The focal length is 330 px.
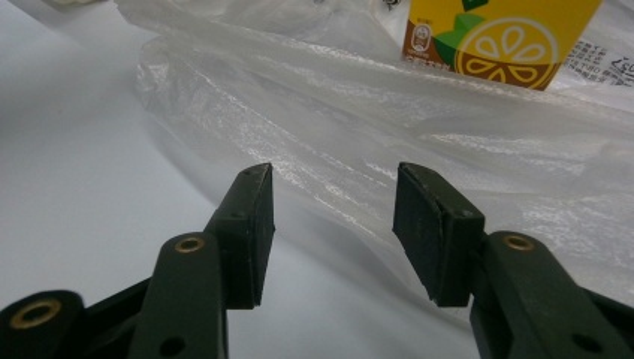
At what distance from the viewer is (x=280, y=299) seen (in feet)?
0.42

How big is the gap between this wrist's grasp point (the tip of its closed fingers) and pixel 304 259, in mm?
39

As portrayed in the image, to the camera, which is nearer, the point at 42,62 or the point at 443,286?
the point at 443,286

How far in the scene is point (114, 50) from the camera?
256mm

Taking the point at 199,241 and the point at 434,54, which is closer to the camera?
the point at 199,241

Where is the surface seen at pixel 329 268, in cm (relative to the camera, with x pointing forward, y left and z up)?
(13.3, -0.5, -3.7)

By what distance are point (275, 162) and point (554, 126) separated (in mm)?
132

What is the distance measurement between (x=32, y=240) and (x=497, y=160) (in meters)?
0.23

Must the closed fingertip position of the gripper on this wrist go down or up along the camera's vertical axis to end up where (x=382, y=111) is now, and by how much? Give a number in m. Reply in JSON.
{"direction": "up", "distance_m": 0.043}

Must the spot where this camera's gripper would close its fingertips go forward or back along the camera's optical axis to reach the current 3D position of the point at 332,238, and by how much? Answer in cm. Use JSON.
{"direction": "forward", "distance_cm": 2.8}

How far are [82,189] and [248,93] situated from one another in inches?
4.26

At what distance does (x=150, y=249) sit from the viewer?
152 millimetres

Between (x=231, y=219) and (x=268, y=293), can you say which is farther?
(x=268, y=293)

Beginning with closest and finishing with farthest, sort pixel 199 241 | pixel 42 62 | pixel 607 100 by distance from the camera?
pixel 199 241, pixel 607 100, pixel 42 62

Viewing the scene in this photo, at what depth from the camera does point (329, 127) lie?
0.17 m

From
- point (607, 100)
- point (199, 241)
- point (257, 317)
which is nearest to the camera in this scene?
point (199, 241)

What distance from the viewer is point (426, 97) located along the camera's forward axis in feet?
0.55

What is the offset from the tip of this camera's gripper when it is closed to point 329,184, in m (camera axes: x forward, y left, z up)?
(0.043, 0.002, 0.004)

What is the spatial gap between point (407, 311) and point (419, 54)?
0.13 meters

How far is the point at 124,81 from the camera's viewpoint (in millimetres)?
230

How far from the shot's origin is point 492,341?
6.2cm

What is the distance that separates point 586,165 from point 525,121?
0.03 metres

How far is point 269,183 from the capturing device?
3.85 inches

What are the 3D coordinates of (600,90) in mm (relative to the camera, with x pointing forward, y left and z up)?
(159, -140, 44)

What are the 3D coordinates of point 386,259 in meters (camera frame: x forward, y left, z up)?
(0.131, -0.028, -0.032)

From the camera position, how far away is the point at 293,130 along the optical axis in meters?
0.18

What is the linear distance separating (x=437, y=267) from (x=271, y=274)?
3.16 inches
